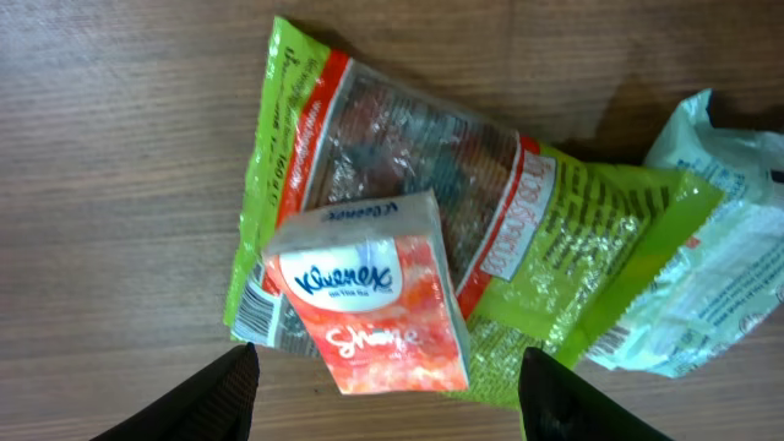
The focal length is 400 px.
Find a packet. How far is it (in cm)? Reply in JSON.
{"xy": [714, 293], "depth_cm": 15.3}
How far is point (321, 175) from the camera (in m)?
0.14
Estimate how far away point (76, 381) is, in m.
0.21
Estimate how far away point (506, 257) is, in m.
0.15
